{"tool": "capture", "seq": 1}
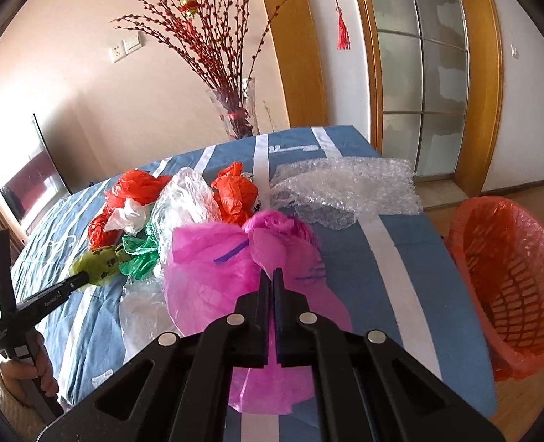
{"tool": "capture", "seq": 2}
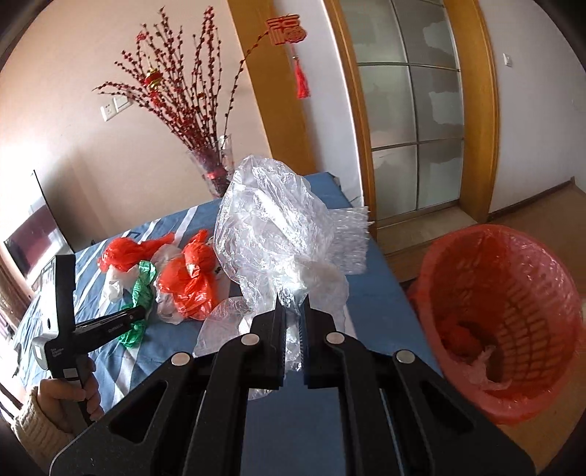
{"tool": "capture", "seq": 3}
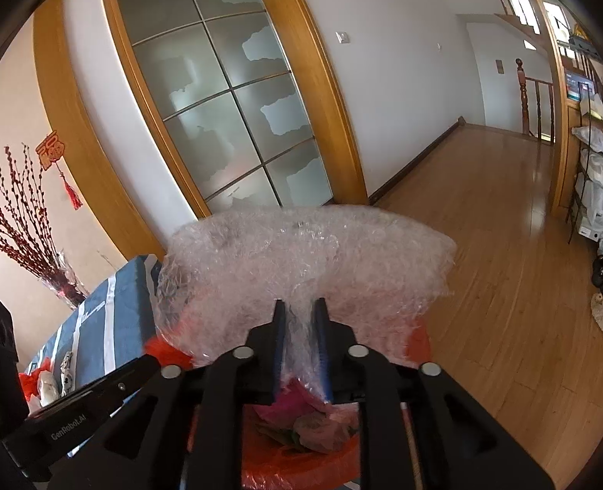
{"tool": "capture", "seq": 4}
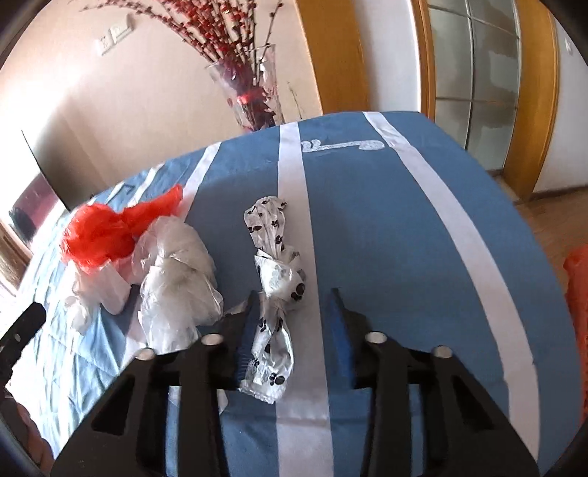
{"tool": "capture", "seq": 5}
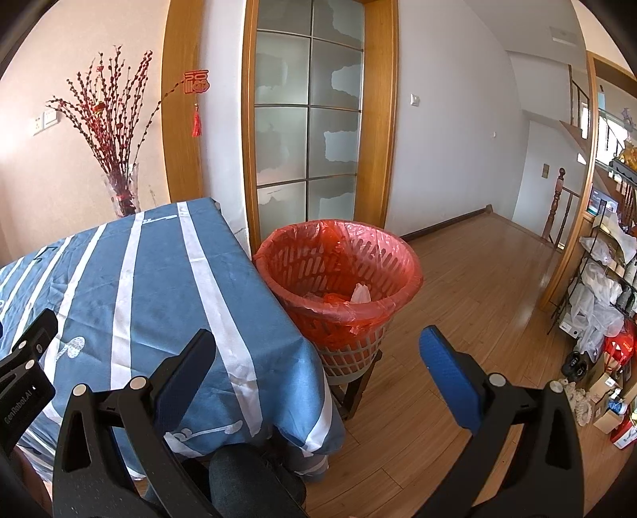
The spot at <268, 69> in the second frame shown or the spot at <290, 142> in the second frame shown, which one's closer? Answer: The spot at <268, 69> in the second frame shown.
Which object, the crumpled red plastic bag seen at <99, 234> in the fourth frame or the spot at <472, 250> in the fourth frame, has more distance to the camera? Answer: The crumpled red plastic bag seen at <99, 234> in the fourth frame.
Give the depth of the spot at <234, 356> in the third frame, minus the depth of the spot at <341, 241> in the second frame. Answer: -18.7 cm.
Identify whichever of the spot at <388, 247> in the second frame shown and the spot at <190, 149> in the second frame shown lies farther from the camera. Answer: The spot at <388, 247> in the second frame shown.
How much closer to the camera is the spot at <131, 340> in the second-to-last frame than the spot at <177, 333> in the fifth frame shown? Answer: 9.5 cm.
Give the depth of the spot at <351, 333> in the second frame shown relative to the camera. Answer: 19.4 cm.
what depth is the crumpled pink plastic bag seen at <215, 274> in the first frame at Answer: 13.7 cm.
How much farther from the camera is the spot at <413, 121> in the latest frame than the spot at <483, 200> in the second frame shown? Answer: 37.6 cm.
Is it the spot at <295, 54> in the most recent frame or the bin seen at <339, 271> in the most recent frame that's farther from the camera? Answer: The spot at <295, 54> in the most recent frame.
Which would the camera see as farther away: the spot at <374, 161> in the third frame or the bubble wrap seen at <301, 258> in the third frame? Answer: The spot at <374, 161> in the third frame.
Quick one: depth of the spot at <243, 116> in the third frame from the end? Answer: 119.1 cm.
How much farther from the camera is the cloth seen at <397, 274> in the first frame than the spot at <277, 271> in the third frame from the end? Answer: 4.0 cm.
